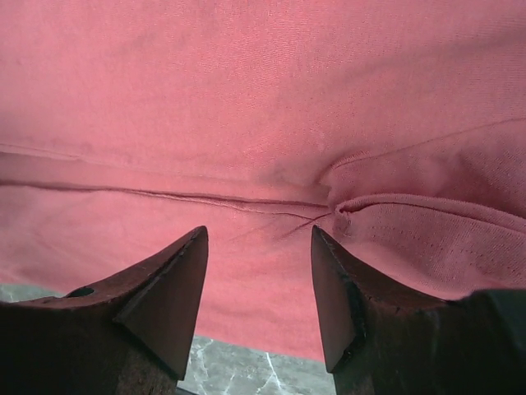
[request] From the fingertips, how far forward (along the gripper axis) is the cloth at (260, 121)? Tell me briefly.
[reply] The gripper's remaining advance to be level with the cloth at (260, 121) is 5.3 cm.
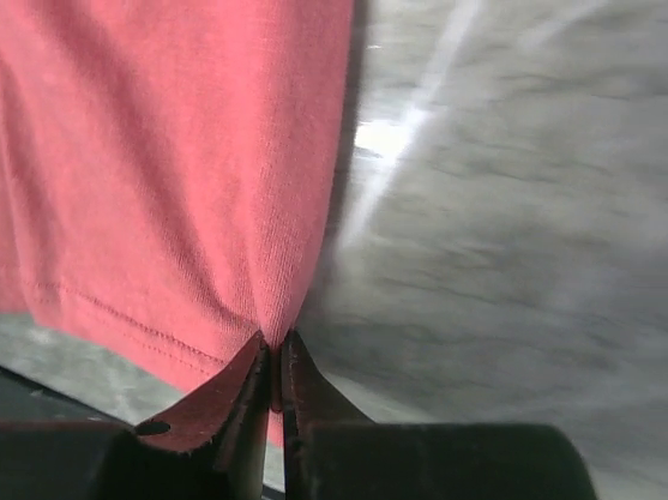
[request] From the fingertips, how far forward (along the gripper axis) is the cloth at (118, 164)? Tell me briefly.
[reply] The gripper's remaining advance to be level with the cloth at (118, 164) is 3.6 cm.
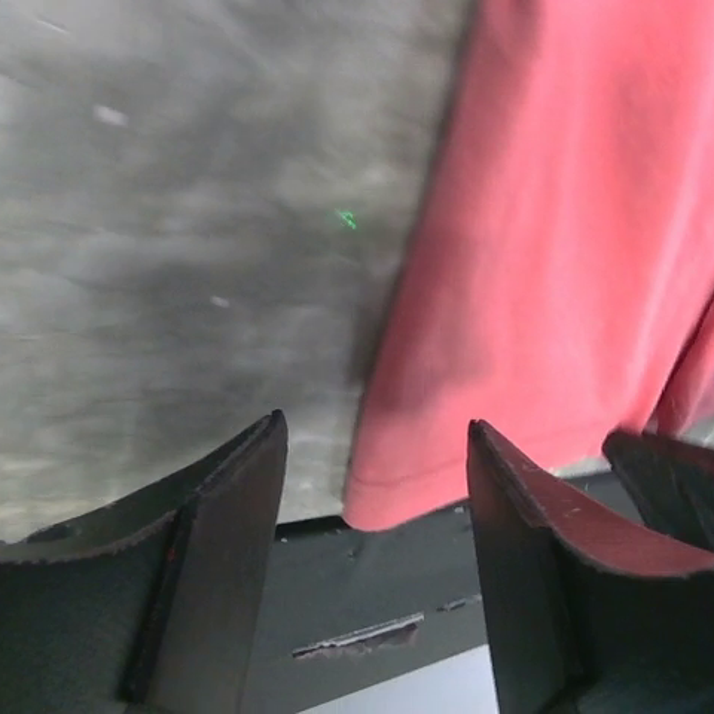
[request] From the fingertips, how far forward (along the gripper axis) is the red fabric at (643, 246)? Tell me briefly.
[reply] The gripper's remaining advance to be level with the red fabric at (643, 246) is 6.3 cm.
